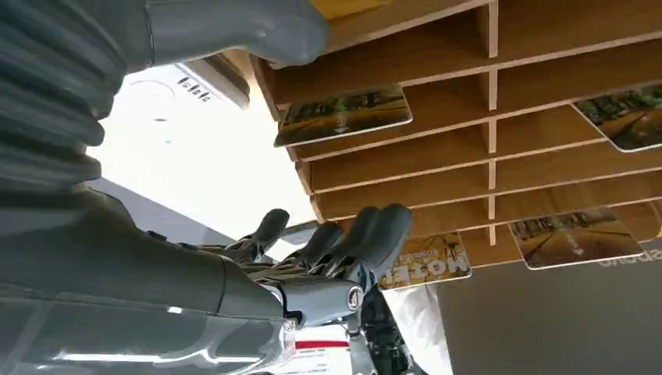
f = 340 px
In terms of distance from the camera, by what margin does pixel [361, 337] exceed pixel [584, 256]?
1. 171.4cm
2. 80.2cm
Answer: 1.
I'm wondering how far pixel [639, 198] is from pixel [543, 352].
1. 25.2cm
2. 41.0cm
3. 15.5cm
4. 66.8cm
Answer: 3.
Do you think pixel [639, 198] or pixel [543, 352] is closer to the camera?
1. pixel [543, 352]
2. pixel [639, 198]
Answer: 2.
how far away is pixel [469, 205] from the camera in this shot
1. 10.9cm
2. 21.3cm
Answer: 2.
Find the depth of pixel [532, 255].
1. 150.9cm
2. 37.1cm
3. 74.8cm
4. 18.4cm
Answer: 4.
distance from pixel [532, 255] to pixel [361, 337]?
1. 188.0cm
2. 293.2cm
3. 120.5cm
4. 77.3cm
Answer: 1.
I need to know if pixel [540, 232] is closer than 9cm to the camera.
1. No
2. Yes
Answer: 1.
